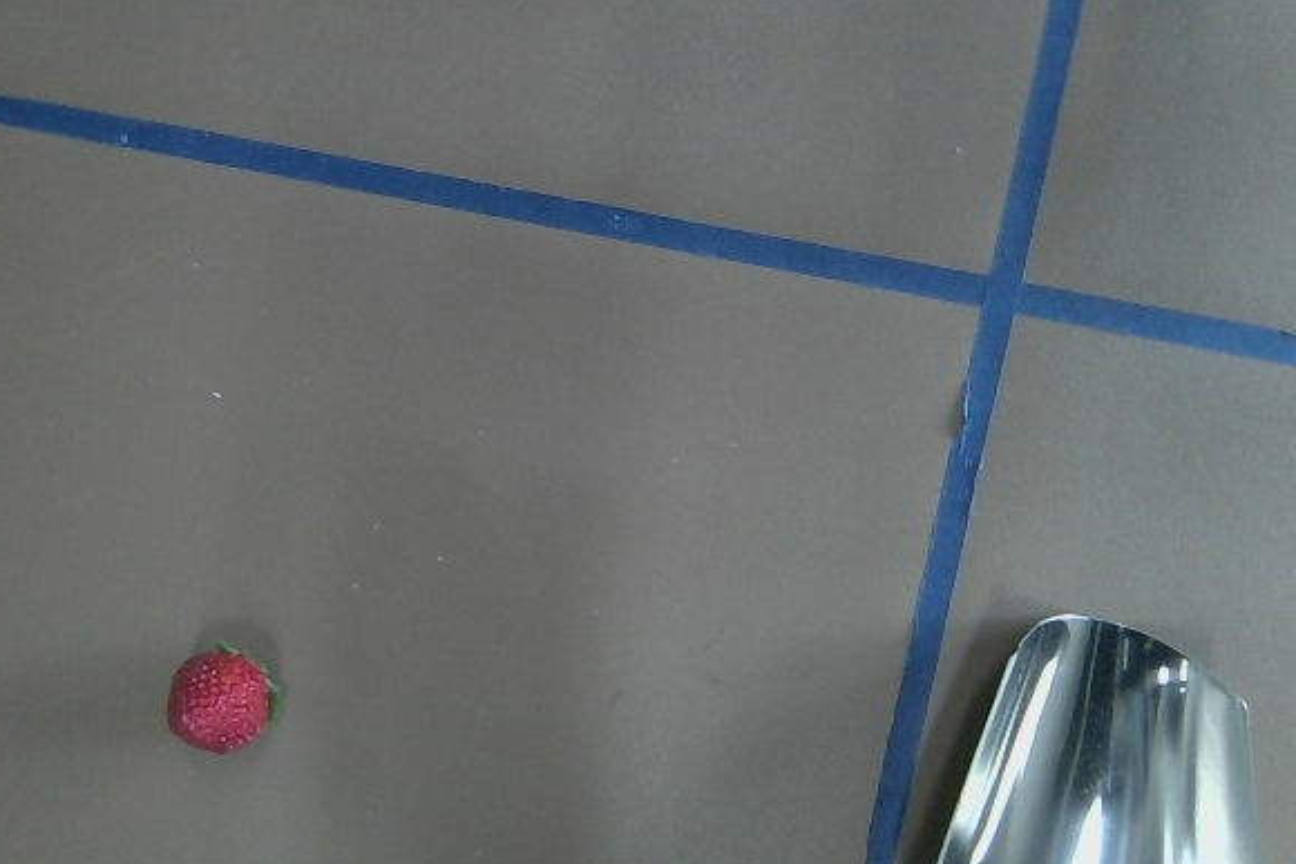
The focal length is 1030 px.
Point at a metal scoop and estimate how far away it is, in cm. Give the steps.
Position in the image: (1084, 800)
Edges: (959, 797), (1254, 797)
Size in pixels = 1254 - 959 = 295 px
True size ≈ 8.6 cm
Depth = focal length · true size / size in pixels = 1030 · 8.6 / 295 = 30.0 cm
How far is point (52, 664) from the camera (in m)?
0.35
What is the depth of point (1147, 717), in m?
0.31
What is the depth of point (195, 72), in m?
0.34
